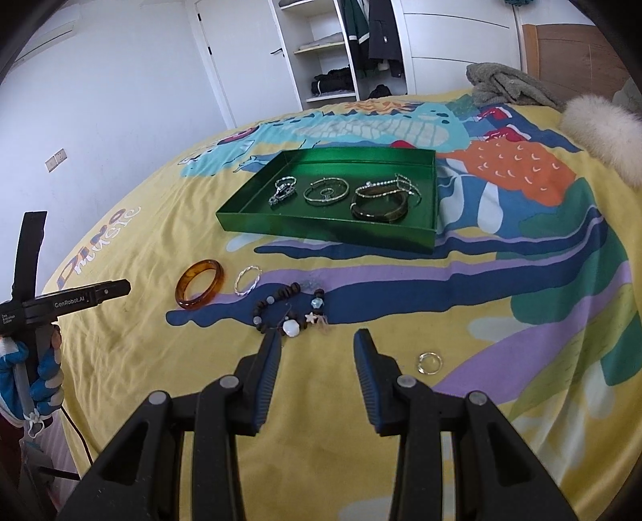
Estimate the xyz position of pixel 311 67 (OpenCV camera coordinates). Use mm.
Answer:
(-41, -1489, 1353)

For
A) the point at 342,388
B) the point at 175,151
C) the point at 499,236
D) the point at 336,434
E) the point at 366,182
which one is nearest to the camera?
the point at 336,434

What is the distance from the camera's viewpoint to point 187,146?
1.841m

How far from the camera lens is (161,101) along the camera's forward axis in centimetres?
143.0

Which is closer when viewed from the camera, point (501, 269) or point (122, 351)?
point (501, 269)

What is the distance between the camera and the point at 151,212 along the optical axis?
1.725ft

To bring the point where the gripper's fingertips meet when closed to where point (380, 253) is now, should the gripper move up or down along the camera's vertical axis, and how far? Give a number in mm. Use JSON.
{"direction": "up", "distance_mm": 54}

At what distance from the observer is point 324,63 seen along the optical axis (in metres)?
1.447

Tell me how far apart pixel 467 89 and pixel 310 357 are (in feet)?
3.873

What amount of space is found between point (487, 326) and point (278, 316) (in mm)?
190

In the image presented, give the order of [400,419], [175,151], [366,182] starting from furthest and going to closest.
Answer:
[175,151] → [366,182] → [400,419]

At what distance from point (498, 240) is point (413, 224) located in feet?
0.353

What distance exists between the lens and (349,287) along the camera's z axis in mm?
238

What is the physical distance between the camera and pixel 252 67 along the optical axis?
163.5 centimetres

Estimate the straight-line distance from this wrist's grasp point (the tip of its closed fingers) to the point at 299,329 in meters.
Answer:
0.093

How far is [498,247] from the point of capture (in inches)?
8.20

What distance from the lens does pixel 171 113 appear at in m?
1.567

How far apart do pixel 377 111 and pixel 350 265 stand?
0.695 meters

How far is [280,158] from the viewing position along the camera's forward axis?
1.494 feet

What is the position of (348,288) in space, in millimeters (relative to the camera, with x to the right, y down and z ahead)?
(29, 18, 237)

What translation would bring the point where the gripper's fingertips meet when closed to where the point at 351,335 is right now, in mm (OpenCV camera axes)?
(28, 19, 75)

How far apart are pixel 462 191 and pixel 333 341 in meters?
0.253

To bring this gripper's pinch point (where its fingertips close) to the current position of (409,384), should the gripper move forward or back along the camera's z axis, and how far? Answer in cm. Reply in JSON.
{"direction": "back", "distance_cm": 5.3}

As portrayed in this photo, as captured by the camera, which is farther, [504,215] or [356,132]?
[356,132]

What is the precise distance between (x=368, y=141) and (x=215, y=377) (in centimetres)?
50.0

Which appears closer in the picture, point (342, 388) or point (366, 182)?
point (342, 388)

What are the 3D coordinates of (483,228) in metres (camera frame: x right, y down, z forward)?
(0.191, -0.047, 0.233)
